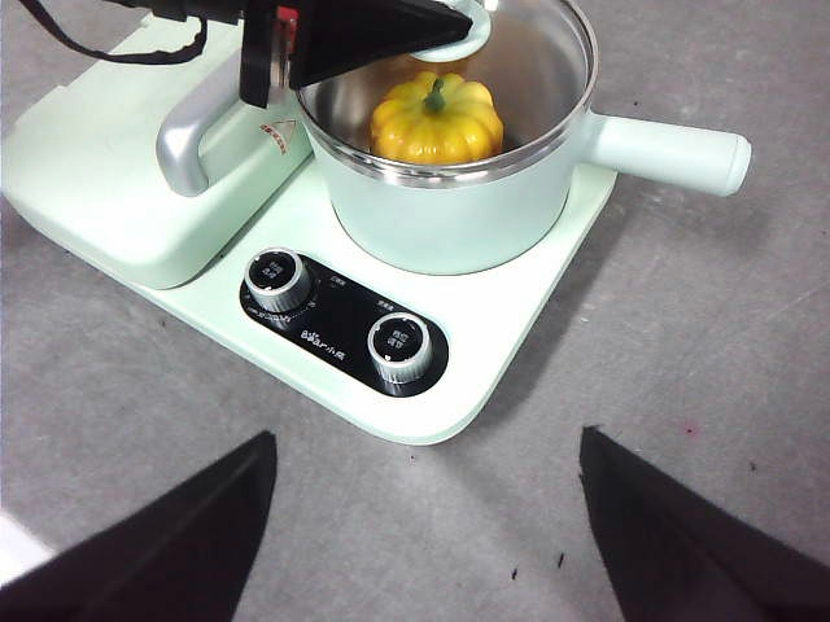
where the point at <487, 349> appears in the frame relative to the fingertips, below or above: above
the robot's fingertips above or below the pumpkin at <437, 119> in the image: below
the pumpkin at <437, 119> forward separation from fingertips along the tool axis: 25.1 centimetres
